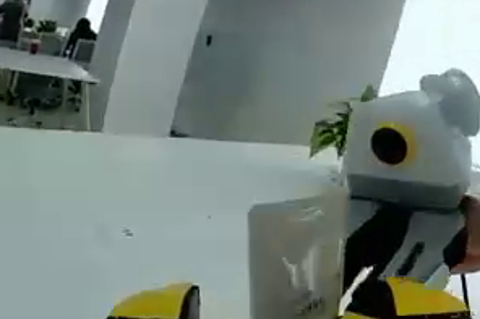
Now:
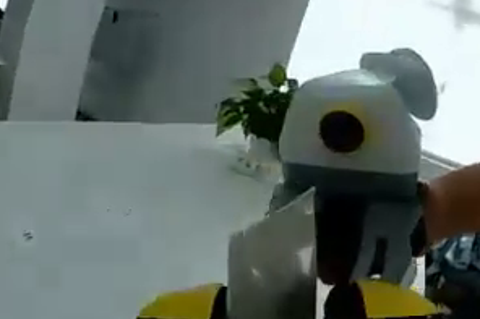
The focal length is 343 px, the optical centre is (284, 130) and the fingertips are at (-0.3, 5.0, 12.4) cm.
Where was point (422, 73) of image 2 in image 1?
[468, 92]
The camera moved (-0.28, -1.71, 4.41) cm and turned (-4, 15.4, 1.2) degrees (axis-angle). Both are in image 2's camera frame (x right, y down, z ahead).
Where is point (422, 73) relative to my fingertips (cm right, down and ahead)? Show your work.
Same point in image 1: (468, 92)
Lens distortion: too large to triangulate
Estimated depth ≈ 18.0 cm
Right of the camera ≈ 7.7 cm
Down from the camera ≈ -3.2 cm
Offset = (right, down, depth) - fingertips = (7.7, -3.2, 18.0) - (-0.3, 5.0, 12.4) = (8.0, -8.2, 5.6) cm
Is that point where the fingertips would close? no
